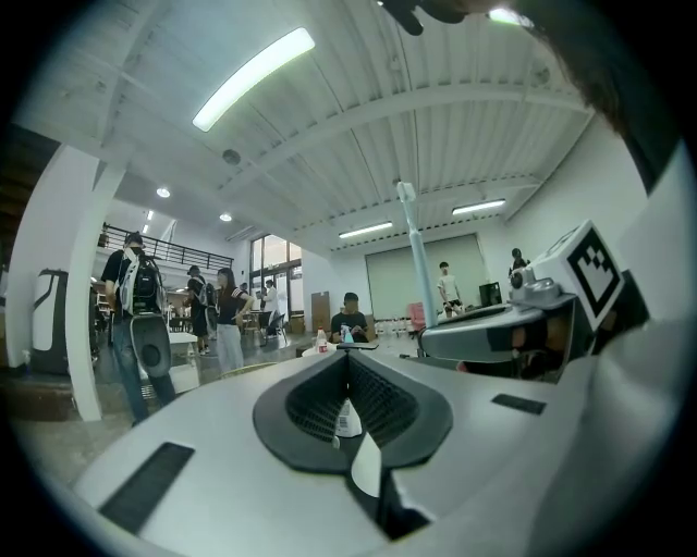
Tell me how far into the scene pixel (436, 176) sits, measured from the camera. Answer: Pixel (436, 176) has a depth from the camera of 2.26 metres.
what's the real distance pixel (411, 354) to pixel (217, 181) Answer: Going straight from pixel (411, 354) to pixel (217, 181) covers 4.27 metres.
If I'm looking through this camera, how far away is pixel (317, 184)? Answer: Seen from the camera, pixel (317, 184) lies at a depth of 2.31 metres.
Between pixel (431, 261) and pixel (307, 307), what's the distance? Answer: The actual distance between pixel (431, 261) and pixel (307, 307) is close to 4.11 metres.
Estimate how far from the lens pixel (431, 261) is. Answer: In this image, the depth of pixel (431, 261) is roughly 4.39 metres.
